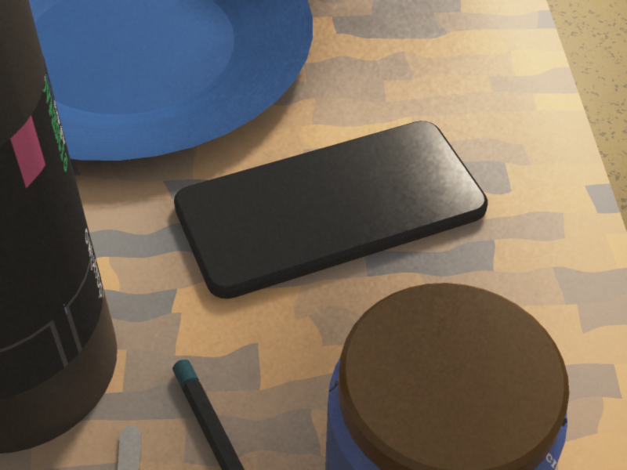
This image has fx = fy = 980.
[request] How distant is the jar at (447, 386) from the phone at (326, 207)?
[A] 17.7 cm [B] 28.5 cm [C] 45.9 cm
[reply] [A] 17.7 cm
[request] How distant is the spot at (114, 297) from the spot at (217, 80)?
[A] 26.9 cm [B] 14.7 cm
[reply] [B] 14.7 cm
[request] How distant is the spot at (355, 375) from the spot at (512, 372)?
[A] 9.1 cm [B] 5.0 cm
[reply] [B] 5.0 cm
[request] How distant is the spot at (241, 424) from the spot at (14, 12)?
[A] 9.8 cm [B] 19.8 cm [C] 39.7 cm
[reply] [B] 19.8 cm
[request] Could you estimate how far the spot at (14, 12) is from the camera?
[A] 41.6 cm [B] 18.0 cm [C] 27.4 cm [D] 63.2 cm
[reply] [C] 27.4 cm
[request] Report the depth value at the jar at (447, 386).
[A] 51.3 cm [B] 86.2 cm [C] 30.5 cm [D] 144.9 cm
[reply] [C] 30.5 cm
